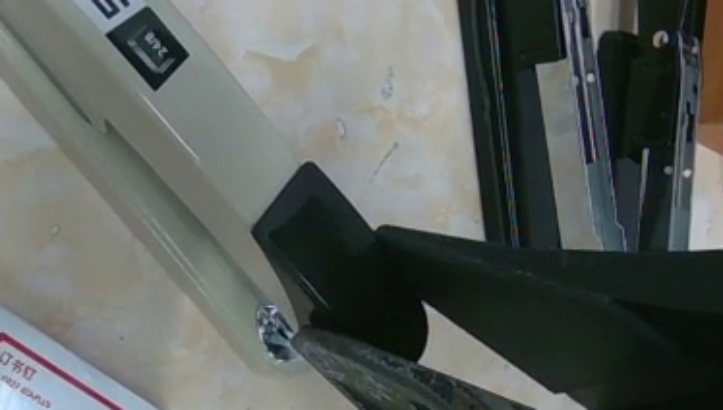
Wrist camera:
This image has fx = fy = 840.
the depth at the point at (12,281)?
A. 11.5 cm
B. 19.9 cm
B
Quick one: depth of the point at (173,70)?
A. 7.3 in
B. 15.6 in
A
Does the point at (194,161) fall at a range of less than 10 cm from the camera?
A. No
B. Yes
A
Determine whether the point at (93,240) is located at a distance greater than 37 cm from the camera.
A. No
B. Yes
A
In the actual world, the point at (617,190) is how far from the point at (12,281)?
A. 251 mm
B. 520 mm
A
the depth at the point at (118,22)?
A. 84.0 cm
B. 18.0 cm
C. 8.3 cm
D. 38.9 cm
B
